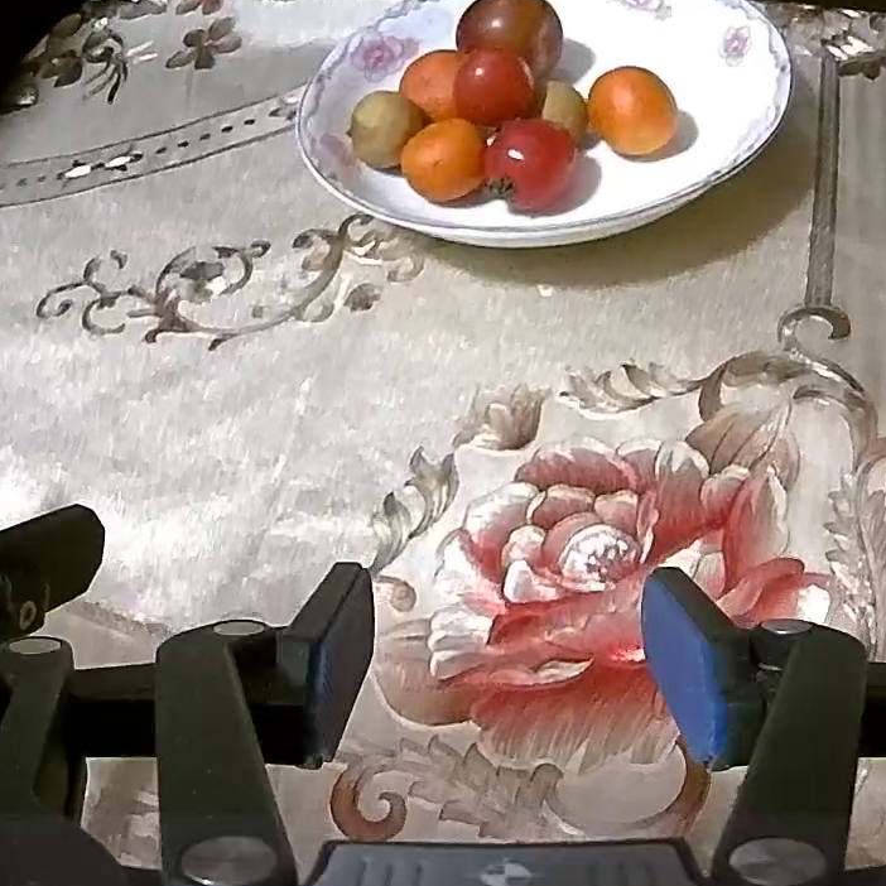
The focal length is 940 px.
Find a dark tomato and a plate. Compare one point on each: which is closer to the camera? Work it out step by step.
Dark tomato: at (529, 163), depth ~ 30.2 cm
Plate: at (726, 66), depth ~ 34.1 cm
Depths: 30.2 < 34.1
Closer to the camera: dark tomato
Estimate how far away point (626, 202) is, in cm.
31.3
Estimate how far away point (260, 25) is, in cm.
43.8
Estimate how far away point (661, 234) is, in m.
0.312
